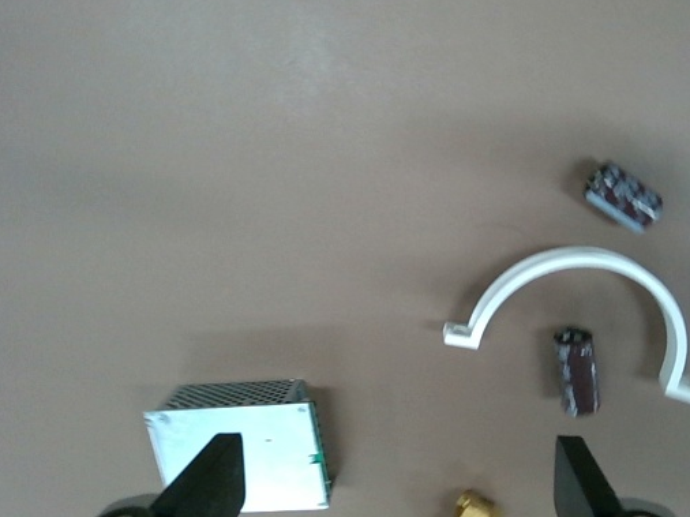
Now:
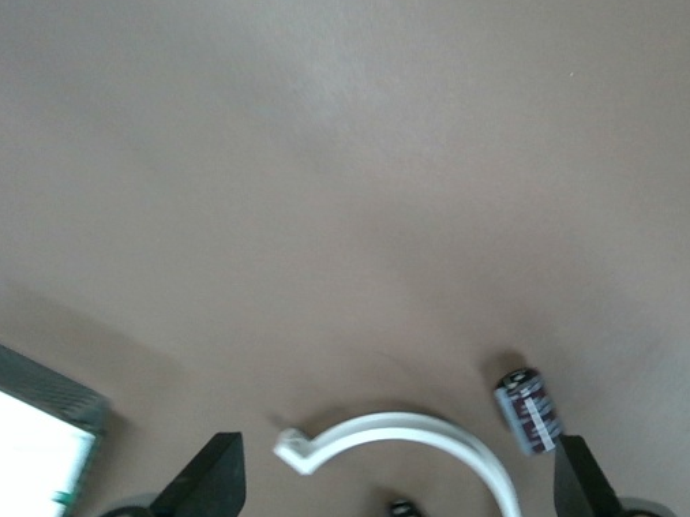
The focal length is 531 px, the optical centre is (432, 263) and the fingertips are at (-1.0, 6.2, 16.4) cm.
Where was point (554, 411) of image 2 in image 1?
[642, 185]
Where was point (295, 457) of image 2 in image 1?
[463, 339]
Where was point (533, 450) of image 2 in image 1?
[644, 226]
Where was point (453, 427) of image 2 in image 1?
[569, 248]
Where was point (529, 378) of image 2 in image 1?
[606, 170]
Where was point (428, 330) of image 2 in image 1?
[505, 185]
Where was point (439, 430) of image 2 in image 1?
[558, 255]
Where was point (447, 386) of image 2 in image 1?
[546, 219]
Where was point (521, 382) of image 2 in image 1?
[602, 178]
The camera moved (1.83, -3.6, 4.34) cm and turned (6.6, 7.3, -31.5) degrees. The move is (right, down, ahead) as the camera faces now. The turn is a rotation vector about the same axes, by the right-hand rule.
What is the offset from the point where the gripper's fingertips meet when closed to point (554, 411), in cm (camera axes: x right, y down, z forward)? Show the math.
Same point in image 1: (642, 185)
Lens distortion: small
With the camera's turn undone = (642, 185) rotated by (-6.6, -7.3, 31.5) degrees = (564, 344)
Shift in y = 344 - 411 = -67 px
Pixels from centre = 344 - 263 = 81 px
Depth = (focal length × move down - pixels from centre × move ahead) / shift = (531 × (-3.6) - 81 × 4.34) / (-67) = (-1911.6 - 351.54) / (-67) = -2263.14 / (-67) = 33.8 cm
Right of the camera = (x - centre x) × depth / focal length = (554 - 432) × 33.8 / 531 = 7.8 cm
Down from the camera = (y - centre y) × depth / focal length = (411 - 263) × 33.8 / 531 = 9.4 cm
Offset = (right, down, depth) - fingertips = (7.8, 9.4, 33.8) - (-1.0, 6.2, 16.4) = (8.8, 3.2, 17.4) cm
Would closing now pinch that exact spot? no
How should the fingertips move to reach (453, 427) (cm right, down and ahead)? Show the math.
Same point in image 1: (569, 248)
Lens distortion: small
With the camera's turn undone = (569, 248) rotated by (-6.6, -7.3, 31.5) degrees = (475, 361)
Shift in y = 361 - 427 = -66 px
Pixels from centre = 361 - 263 = 98 px
Depth = (focal length × move down - pixels from centre × move ahead) / shift = (531 × (-3.6) - 98 × 4.34) / (-66) = (-1911.6 - 425.32) / (-66) = -2336.92 / (-66) = 35.4 cm
Right of the camera = (x - centre x) × depth / focal length = (453 - 432) × 35.4 / 531 = 1.4 cm
Down from the camera = (y - centre y) × depth / focal length = (427 - 263) × 35.4 / 531 = 10.9 cm
Offset = (right, down, depth) - fingertips = (1.4, 10.9, 35.4) - (-1.0, 6.2, 16.4) = (2.4, 4.7, 19.0) cm
Would closing now pinch that exact spot? no
